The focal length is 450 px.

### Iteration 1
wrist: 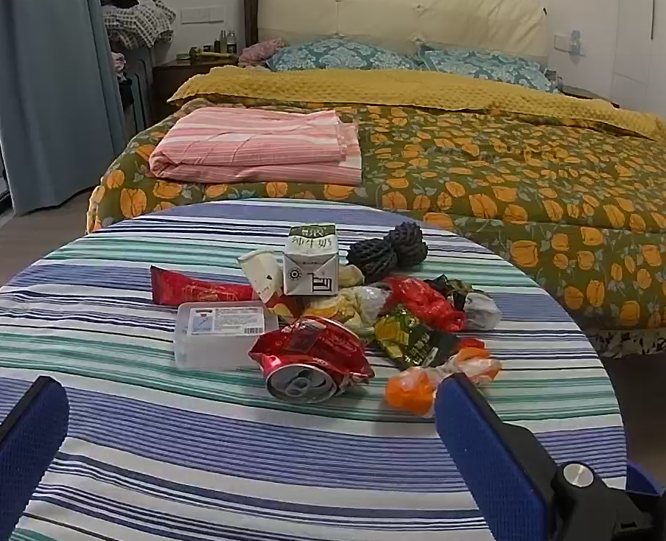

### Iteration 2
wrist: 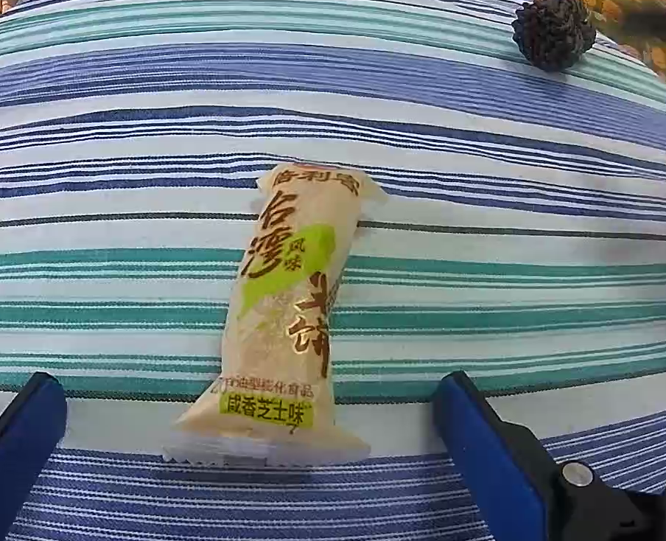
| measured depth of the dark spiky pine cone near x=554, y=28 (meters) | 0.216 |
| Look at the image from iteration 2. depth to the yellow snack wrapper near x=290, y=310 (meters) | 0.098 |
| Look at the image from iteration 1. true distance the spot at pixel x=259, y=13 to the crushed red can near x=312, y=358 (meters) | 2.343 |
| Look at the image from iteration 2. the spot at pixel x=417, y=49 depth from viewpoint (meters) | 0.232 |
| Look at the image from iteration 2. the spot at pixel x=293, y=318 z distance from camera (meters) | 0.098 |
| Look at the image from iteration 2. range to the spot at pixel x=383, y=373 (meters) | 0.123 |
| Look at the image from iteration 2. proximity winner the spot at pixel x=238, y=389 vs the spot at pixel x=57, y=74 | spot at pixel x=238, y=389 |
